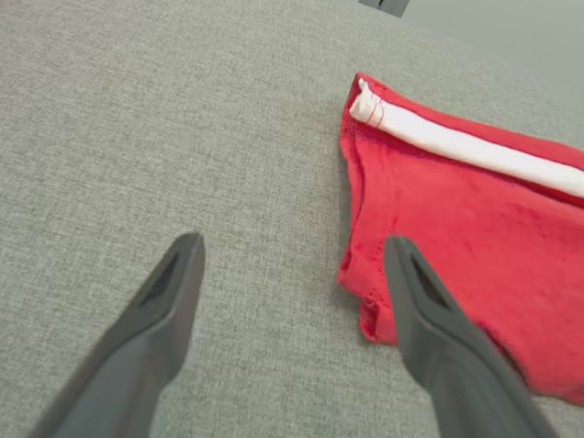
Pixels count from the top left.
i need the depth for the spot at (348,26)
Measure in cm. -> The spot at (348,26) sits about 32.5 centimeters away.
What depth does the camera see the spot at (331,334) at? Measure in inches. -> Its depth is about 6.5 inches.
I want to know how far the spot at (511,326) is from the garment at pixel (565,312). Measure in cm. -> It's about 2.9 centimeters.
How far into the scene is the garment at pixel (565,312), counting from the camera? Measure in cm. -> Estimated at 18.8 centimeters.
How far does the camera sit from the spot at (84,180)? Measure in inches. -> The camera is 6.8 inches from the spot at (84,180).
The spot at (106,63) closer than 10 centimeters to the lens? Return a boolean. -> false
